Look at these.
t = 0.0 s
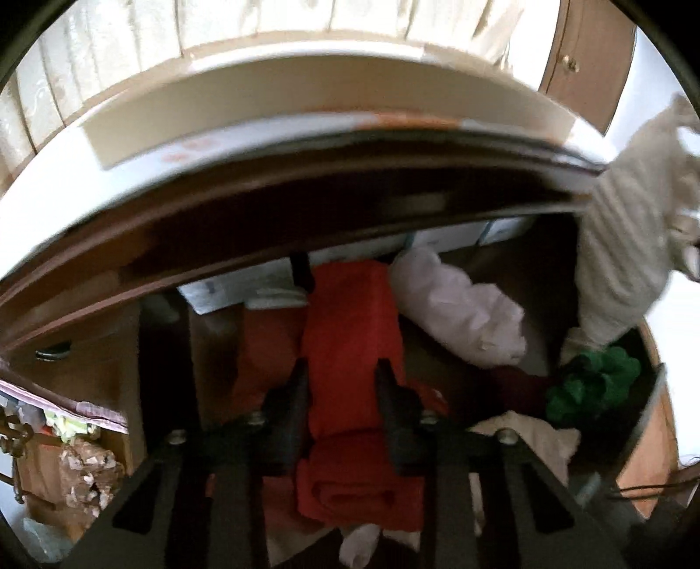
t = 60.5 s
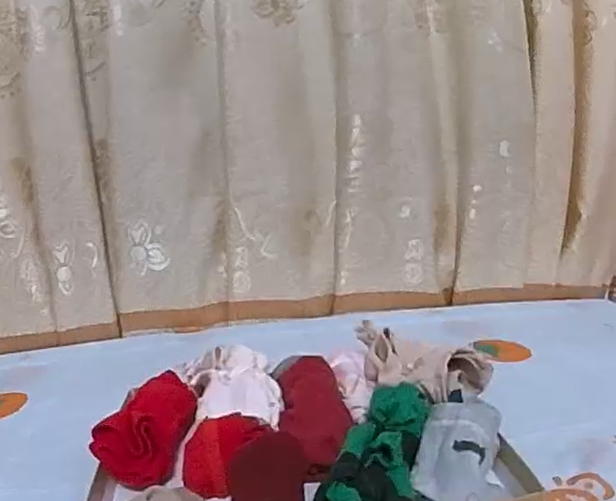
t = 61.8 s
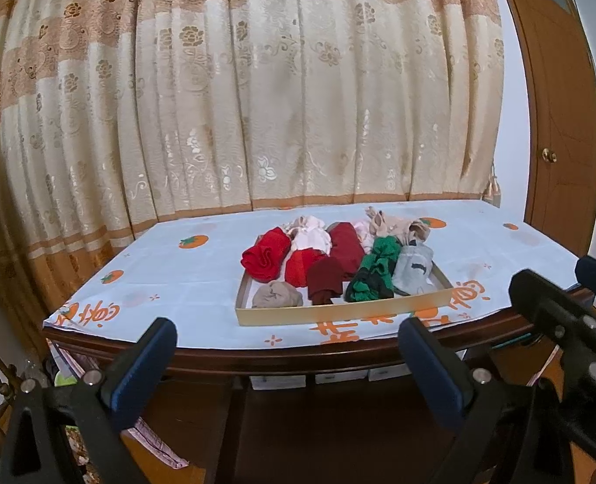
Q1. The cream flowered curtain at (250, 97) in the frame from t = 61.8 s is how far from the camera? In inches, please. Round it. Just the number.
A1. 27

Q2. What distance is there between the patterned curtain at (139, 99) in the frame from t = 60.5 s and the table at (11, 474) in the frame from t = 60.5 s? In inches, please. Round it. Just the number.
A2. 20

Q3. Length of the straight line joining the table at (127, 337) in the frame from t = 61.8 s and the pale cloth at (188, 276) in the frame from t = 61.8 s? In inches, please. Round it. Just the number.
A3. 7

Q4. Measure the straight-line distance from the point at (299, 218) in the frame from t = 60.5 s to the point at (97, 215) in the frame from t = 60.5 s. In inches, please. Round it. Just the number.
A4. 11

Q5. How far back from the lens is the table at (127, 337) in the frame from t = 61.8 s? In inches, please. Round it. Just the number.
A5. 12

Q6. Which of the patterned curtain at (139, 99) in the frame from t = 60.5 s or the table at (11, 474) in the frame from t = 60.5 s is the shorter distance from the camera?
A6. table

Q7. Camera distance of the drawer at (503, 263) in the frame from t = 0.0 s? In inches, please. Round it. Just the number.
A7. 10

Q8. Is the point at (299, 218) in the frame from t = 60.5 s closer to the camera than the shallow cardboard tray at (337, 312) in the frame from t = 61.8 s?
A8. no

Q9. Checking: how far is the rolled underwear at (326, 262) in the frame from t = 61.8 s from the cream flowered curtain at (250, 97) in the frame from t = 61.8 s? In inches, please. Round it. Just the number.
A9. 22

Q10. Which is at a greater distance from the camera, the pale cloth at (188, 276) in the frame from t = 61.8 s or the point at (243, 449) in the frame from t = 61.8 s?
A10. pale cloth at (188, 276) in the frame from t = 61.8 s

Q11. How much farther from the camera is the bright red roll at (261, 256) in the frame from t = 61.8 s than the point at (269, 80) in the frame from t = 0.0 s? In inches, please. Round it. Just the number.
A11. 14

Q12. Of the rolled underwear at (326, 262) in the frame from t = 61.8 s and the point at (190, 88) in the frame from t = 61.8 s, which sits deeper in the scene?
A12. point at (190, 88) in the frame from t = 61.8 s

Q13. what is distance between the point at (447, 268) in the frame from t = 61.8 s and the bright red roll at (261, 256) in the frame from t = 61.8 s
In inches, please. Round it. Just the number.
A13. 13

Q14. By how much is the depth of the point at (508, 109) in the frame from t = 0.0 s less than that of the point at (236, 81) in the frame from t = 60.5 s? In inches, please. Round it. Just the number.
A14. 25

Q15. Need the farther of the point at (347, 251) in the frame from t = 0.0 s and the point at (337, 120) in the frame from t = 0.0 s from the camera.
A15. point at (347, 251) in the frame from t = 0.0 s

